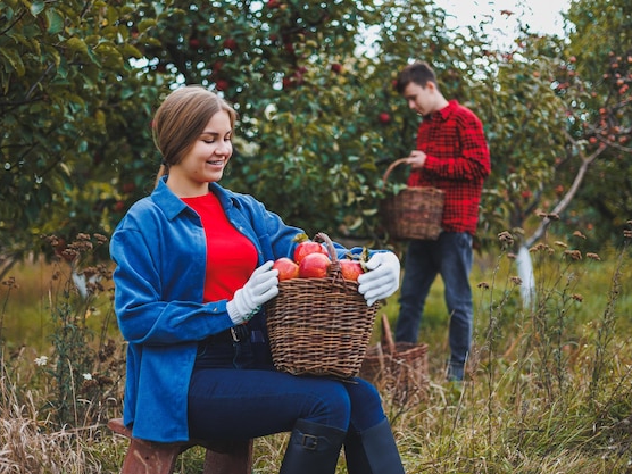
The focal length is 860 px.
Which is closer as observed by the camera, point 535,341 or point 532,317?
point 532,317

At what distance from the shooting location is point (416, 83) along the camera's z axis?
4.74 m

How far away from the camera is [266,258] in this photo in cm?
266

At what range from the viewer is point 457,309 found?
15.4ft

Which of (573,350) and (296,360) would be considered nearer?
(296,360)

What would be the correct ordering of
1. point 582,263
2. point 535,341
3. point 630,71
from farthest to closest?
point 582,263 → point 630,71 → point 535,341

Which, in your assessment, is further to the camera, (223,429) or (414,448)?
(414,448)

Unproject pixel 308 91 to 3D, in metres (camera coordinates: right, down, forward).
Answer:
(-0.04, -0.83, 4.94)

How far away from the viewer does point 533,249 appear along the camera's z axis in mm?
3252

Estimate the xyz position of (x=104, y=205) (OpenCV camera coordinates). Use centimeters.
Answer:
(-133, -20, 544)

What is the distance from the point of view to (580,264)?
31.2 feet

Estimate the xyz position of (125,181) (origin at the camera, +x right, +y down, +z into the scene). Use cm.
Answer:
(-114, -33, 519)

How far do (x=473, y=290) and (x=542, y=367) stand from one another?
5.18 m

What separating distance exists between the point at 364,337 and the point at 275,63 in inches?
129

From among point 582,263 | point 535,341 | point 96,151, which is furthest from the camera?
point 582,263

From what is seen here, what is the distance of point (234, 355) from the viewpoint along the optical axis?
96.0 inches

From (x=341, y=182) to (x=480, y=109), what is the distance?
1.23m

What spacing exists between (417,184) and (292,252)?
7.85ft

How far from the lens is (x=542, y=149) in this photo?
232 inches

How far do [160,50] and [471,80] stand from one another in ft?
6.44

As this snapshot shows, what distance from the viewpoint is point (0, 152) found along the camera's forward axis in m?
4.05

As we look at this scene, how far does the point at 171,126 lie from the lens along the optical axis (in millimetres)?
2480

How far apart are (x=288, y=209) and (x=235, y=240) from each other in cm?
235
